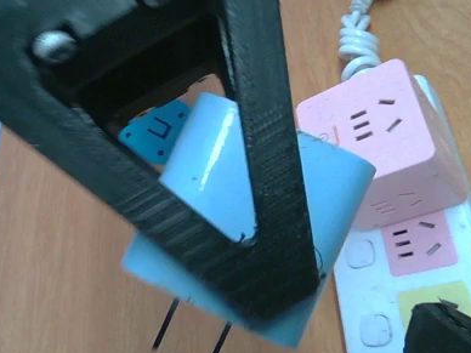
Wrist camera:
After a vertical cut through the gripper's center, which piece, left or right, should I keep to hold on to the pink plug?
right
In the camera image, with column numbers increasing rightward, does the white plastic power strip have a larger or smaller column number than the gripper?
larger
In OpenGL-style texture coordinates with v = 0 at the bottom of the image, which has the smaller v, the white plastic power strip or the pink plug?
the white plastic power strip
